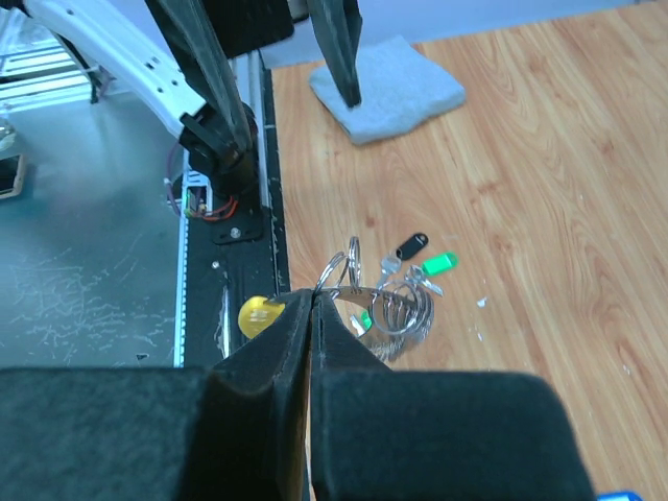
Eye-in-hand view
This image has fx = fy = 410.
[INFO] the point at (151, 137) depth estimate: 67 centimetres
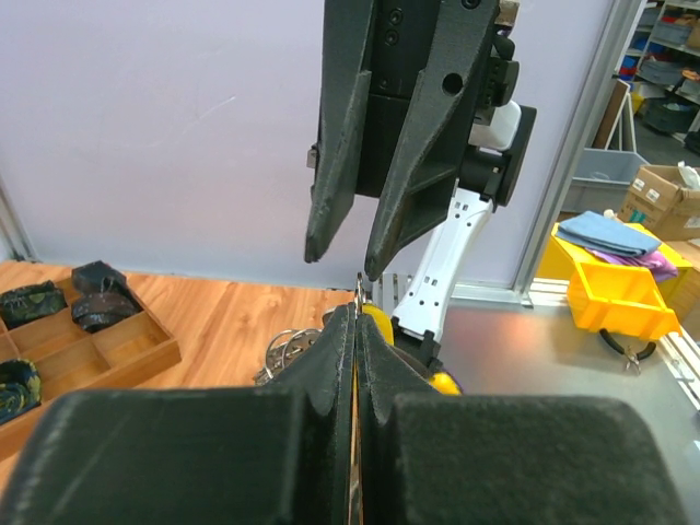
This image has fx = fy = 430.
[INFO] the point at (174, 461) depth estimate: 3 centimetres
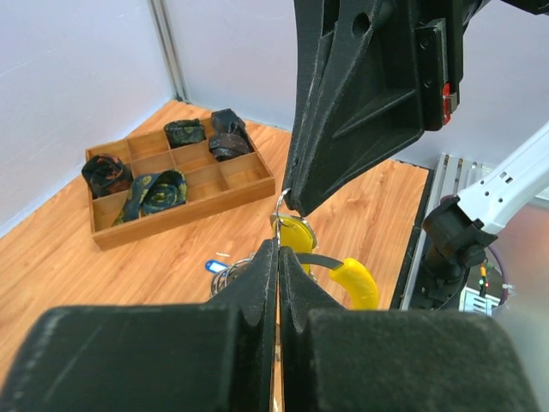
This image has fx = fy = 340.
[INFO] the point at (438, 91) depth estimate: 16 centimetres
